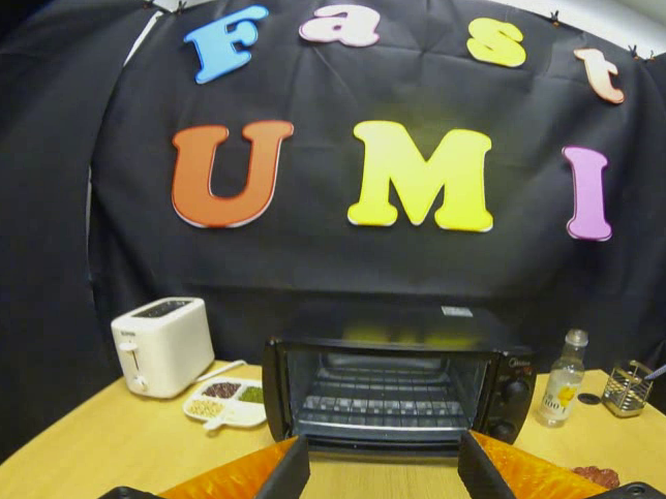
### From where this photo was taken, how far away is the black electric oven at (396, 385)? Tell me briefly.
Maybe 19.8 inches.

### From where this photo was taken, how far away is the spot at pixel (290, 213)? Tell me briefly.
Maybe 30.7 inches.

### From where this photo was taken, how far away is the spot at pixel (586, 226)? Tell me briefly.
Maybe 28.1 inches.

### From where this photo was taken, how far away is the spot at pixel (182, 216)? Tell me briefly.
Maybe 30.8 inches.

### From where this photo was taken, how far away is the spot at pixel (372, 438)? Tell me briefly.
Maybe 14.5 inches.

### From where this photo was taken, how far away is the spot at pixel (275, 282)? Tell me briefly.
Maybe 30.4 inches.

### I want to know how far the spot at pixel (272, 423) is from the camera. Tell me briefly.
Roughly 14.7 inches.

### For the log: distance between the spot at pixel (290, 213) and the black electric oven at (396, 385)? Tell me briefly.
They're about 19.6 inches apart.

